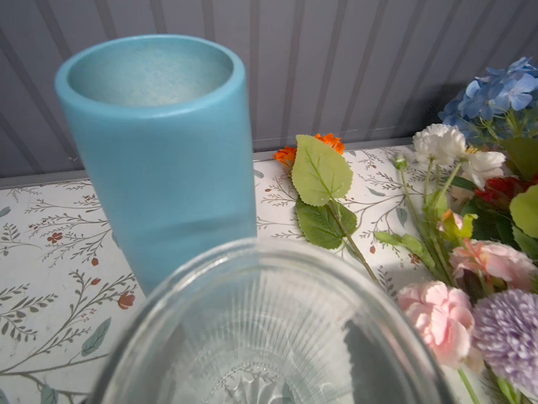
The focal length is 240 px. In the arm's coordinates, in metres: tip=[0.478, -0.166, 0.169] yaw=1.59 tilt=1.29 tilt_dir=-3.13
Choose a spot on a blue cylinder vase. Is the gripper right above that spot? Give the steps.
Blue cylinder vase: at (153, 96)
Spot straight below the gripper: (252, 400)
Error right in the image: about -0.057 m
Error up in the image: about 0.091 m
Image right, in the arm's axes = (cos(yaw), sin(yaw)) = (cos(1.59), sin(1.59)) = (-0.019, 1.000)
Image up, in the arm's axes = (-sin(yaw), cos(yaw)) = (-1.000, -0.019)
Move = error right * image right + error up * image up = -0.057 * (-0.019, 1.000) + 0.091 * (-1.000, -0.019) = (-0.090, -0.059) m
Goal = tip + move = (0.478, -0.166) + (-0.090, -0.059) = (0.388, -0.225) m
Distance to move = sqrt((-0.090)^2 + (-0.059)^2) = 0.108 m
Lined up (within 0.02 m)? 0.108 >= 0.02, so no
